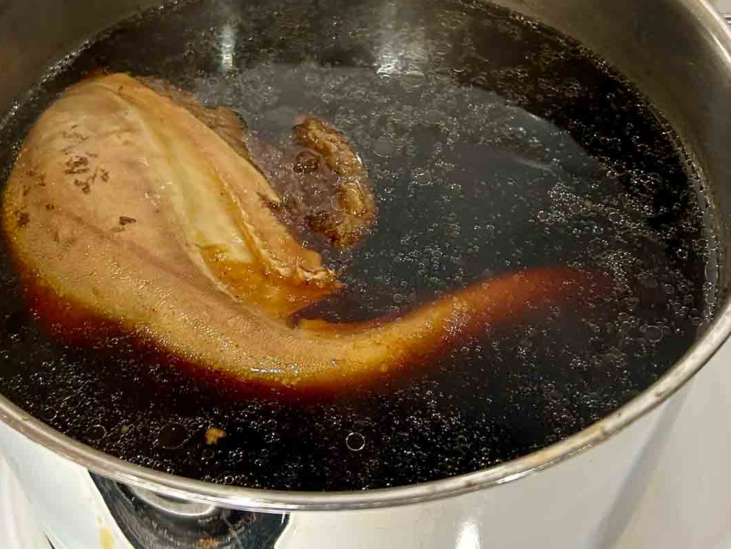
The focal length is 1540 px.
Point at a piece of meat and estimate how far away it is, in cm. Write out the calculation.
Pixel: (212, 249)
Edge pixels: (15, 170), (581, 298)
Span in the image = √((581 - 15)² + (298 - 170)²) = 580 px
Actual span ≈ 18.0 cm
Distance from the camera = focal length × actual span / span in the image = 1540 × 18.0 / 580 = 47.8 cm
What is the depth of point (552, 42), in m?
0.55
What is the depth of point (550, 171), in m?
0.51
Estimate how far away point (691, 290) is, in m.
0.47
